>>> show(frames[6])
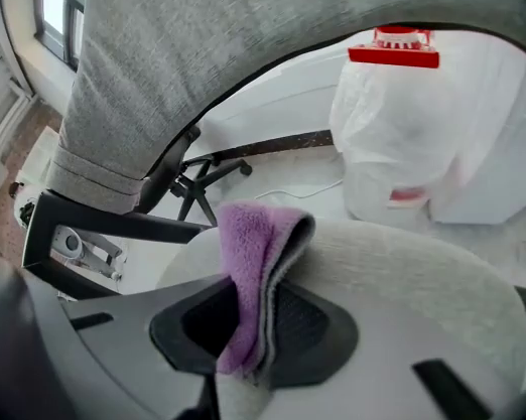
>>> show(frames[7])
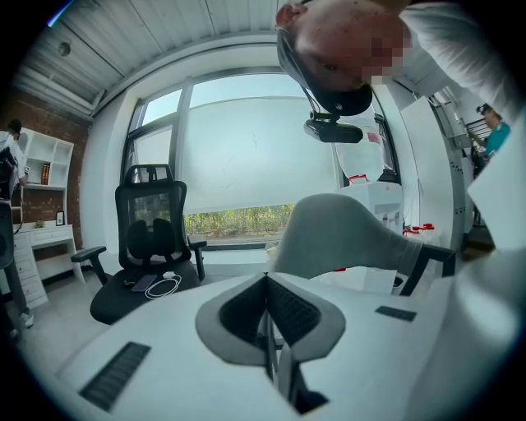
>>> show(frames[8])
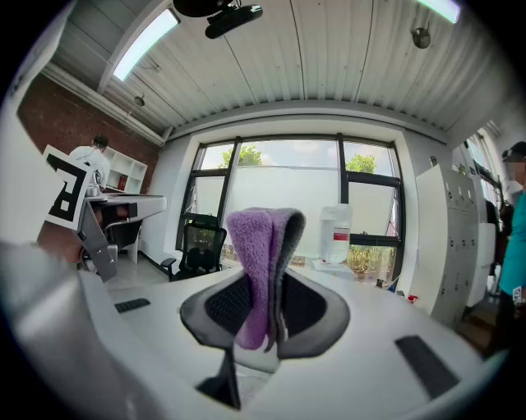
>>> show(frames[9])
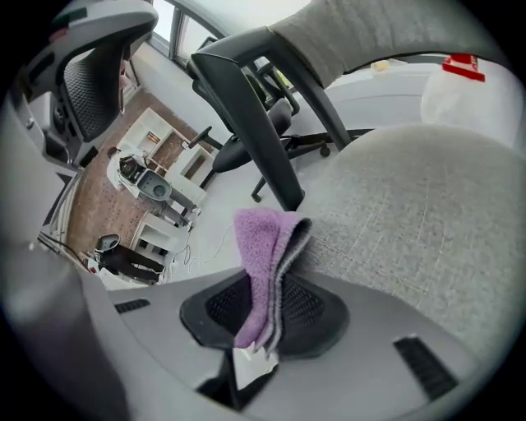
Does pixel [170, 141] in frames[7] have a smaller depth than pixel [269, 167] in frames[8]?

yes

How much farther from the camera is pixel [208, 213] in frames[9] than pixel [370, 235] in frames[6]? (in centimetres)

141.6

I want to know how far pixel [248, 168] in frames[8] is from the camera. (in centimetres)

195.0

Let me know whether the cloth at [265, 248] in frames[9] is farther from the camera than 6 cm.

yes

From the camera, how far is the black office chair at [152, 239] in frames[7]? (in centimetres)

62.5

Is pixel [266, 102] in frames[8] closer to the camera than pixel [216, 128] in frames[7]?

no

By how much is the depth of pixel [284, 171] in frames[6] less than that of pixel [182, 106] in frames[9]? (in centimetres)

61.2

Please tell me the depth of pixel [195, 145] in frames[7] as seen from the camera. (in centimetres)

113.0

